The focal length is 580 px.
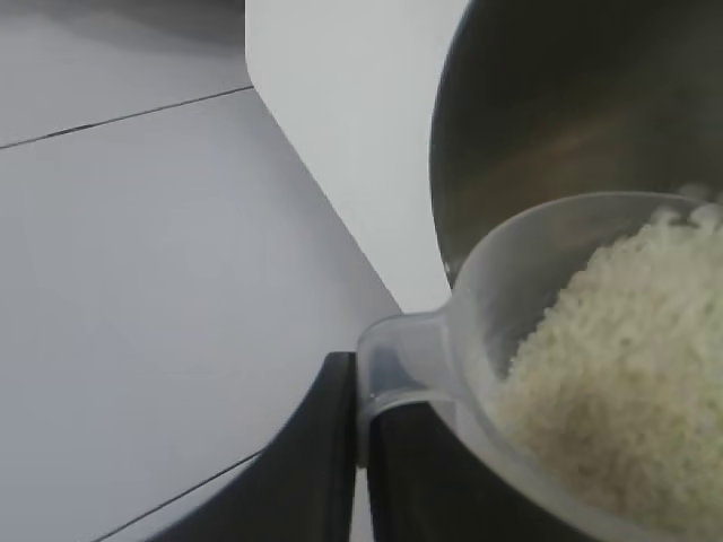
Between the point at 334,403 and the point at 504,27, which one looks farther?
the point at 504,27

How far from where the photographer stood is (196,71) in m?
0.76

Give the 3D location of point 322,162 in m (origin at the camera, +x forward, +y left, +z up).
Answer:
(0.559, 0.044, 0.090)

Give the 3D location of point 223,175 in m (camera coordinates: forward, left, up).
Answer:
(0.661, 0.164, 0.091)

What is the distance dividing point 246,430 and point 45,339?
19.3 cm

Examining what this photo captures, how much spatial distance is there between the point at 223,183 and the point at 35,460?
0.33 m

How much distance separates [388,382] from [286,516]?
0.133 ft

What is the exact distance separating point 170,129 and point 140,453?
1.255ft

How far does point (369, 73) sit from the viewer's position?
1.415 feet

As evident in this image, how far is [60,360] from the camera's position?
1.634 feet

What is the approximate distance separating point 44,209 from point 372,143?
359mm

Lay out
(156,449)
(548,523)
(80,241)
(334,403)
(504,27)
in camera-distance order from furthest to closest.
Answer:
(80,241) → (156,449) → (504,27) → (334,403) → (548,523)

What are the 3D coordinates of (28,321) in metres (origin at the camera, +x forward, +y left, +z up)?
(0.519, 0.300, -0.057)

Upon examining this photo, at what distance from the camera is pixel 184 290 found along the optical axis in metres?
0.56

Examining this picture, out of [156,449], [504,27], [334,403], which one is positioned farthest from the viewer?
[156,449]

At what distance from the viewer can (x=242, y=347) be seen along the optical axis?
54.0 centimetres

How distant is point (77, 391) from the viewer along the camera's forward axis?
0.48 meters

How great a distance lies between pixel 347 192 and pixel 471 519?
477 millimetres

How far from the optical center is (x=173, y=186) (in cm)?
64.0

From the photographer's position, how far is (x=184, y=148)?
2.217 feet

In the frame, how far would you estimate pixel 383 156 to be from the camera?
45.5 cm

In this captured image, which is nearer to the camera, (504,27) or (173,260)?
(504,27)

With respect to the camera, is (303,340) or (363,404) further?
(303,340)
